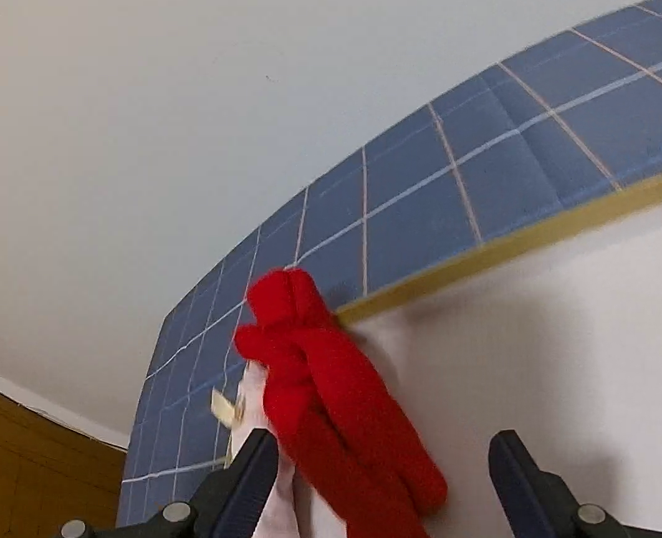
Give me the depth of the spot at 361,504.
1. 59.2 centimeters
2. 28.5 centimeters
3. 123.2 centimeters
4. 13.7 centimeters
4
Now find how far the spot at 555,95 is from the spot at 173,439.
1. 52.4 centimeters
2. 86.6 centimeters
1
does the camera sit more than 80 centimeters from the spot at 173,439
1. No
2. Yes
1
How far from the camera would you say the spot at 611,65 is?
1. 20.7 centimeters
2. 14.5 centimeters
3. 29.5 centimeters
1
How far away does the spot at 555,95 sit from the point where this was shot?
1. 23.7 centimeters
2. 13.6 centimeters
1
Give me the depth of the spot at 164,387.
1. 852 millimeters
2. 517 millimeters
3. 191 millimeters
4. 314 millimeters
2
